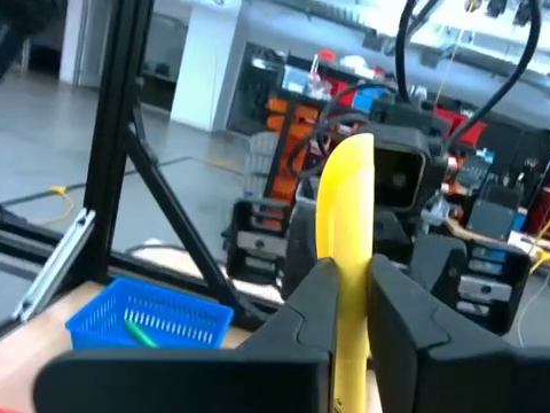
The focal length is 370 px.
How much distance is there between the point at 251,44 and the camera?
4773 millimetres

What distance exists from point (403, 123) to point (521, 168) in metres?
4.49

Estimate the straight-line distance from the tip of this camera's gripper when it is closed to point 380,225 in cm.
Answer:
13.5

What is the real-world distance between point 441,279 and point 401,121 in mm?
141

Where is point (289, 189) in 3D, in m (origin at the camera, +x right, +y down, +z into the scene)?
(0.103, -0.112, 2.503)

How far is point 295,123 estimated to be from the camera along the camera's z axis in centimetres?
242.4

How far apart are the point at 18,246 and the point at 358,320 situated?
0.62 m

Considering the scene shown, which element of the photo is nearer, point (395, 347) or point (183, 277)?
point (395, 347)

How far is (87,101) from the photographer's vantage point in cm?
508.1

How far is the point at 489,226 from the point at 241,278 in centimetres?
213.1

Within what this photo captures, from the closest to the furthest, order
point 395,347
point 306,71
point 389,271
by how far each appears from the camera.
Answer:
point 395,347
point 389,271
point 306,71

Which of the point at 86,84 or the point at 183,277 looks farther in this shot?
the point at 86,84

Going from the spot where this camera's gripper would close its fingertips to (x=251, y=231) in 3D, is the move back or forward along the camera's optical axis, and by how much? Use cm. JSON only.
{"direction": "forward", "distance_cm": 13.8}

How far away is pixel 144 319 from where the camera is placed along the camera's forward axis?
19.34 inches

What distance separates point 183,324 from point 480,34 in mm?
4845

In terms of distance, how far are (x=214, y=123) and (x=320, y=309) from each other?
17.091 ft

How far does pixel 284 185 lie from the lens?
2512 mm

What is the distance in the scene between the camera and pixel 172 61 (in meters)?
5.06

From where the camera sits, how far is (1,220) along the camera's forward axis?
61.5 cm

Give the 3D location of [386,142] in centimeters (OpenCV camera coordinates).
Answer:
(6.9, -3.9, 22.1)

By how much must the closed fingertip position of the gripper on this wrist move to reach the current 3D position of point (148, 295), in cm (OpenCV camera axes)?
(-18.2, 9.5, 38.3)

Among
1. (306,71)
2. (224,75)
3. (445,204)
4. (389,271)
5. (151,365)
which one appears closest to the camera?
(151,365)

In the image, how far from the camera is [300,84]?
2505mm

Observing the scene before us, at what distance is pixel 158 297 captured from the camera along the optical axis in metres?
0.49

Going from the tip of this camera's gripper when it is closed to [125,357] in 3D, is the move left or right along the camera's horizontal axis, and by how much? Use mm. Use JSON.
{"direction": "left", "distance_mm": 35}

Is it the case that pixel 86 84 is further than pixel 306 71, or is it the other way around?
pixel 86 84

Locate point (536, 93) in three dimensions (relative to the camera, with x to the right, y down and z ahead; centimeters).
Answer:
(307.9, -133.2, 404.2)
